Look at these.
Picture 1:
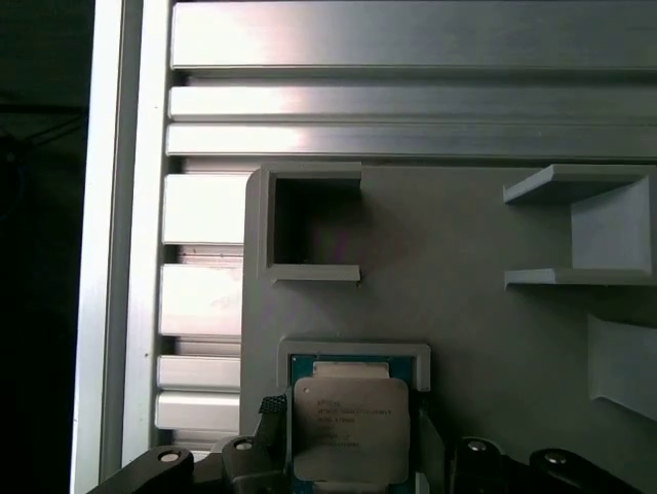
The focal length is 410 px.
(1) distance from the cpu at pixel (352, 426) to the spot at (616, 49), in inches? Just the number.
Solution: 7.6
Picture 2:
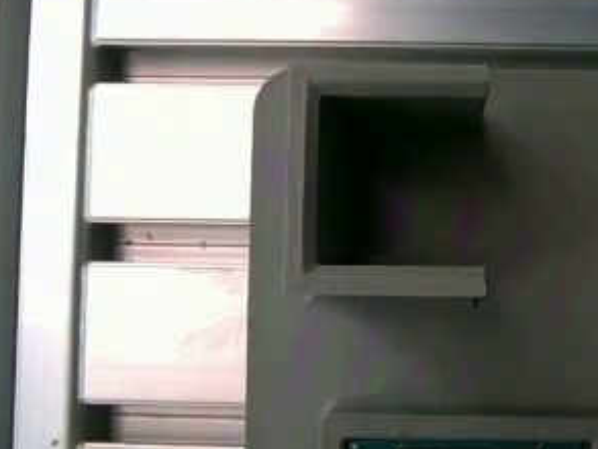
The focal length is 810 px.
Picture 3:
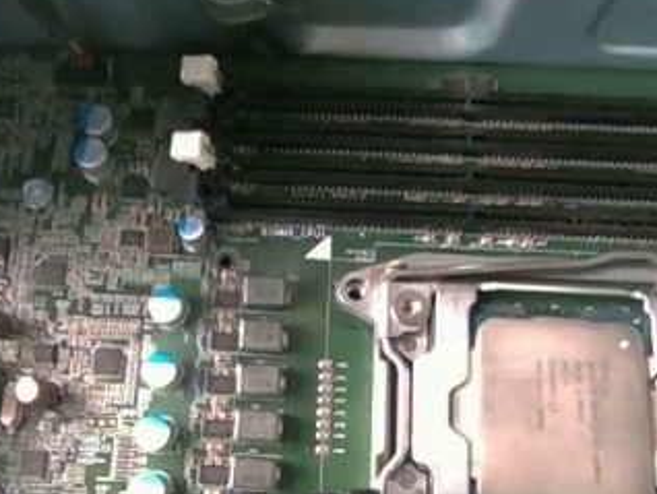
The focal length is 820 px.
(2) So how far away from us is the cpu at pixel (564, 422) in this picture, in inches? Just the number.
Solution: 7.3
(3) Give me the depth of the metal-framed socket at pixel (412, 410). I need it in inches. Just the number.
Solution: 7.4
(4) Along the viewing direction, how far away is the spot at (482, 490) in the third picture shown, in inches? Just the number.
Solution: 7.2
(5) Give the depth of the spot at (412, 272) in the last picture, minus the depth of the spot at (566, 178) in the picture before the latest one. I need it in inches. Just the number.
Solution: 1.3
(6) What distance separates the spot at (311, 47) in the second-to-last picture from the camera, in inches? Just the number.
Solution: 7.2
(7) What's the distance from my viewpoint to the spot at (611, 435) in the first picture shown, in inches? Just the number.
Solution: 6.3
